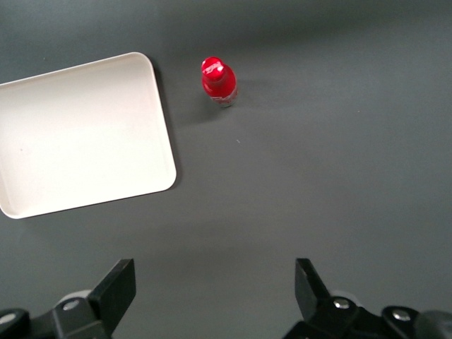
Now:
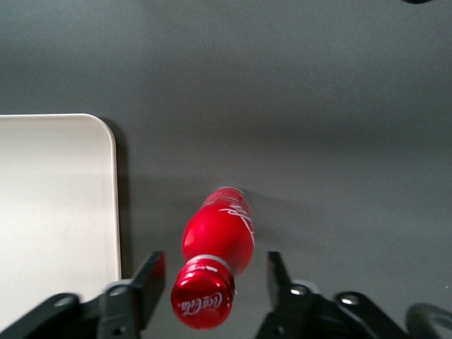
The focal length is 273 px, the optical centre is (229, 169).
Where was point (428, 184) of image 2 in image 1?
[335, 54]
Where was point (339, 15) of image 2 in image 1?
out of view
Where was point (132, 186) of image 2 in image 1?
[167, 91]
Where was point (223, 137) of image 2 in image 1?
[213, 51]
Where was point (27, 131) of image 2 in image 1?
[100, 72]
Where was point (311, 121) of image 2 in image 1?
[261, 31]
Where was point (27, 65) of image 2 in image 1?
[93, 33]
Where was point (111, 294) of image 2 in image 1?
on the gripper
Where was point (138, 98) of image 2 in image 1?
[160, 39]
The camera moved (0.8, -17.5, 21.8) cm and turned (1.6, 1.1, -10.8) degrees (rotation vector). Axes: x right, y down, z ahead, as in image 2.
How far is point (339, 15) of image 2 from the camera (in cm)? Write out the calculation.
Same point in image 1: out of view, so can't triangulate
Depth by eye ≈ 28.0 cm
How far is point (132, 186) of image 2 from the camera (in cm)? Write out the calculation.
Same point in image 1: (167, 91)
Lens distortion: small
Corrected for the turn = (167, 91) rotated by (-1.6, -1.1, 10.8) degrees = (177, 88)
Disparity in y = 88 − 186 = -98 px
Pixels from centre = 88 − 169 = -81 px
Depth = (focal length × move down − pixels from centre × move ahead) / disparity = (273 × (-17.5) − (-81) × 21.8) / (-98) = (-4777.5 − (-1765.8)) / (-98) = -3011.7 / (-98) = 30.7 cm
